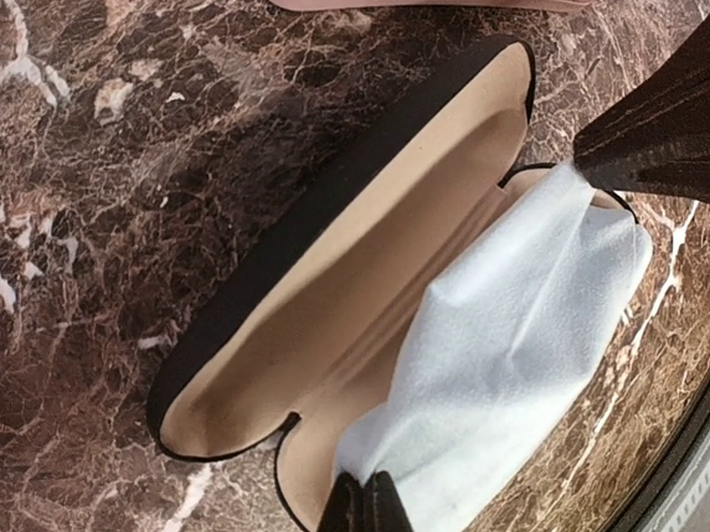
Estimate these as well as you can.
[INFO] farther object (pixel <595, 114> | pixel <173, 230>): Pixel <595, 114>
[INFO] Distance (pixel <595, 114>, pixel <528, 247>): 4.5 in
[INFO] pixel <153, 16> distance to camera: 4.7 in
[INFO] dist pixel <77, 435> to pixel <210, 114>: 4.8 in
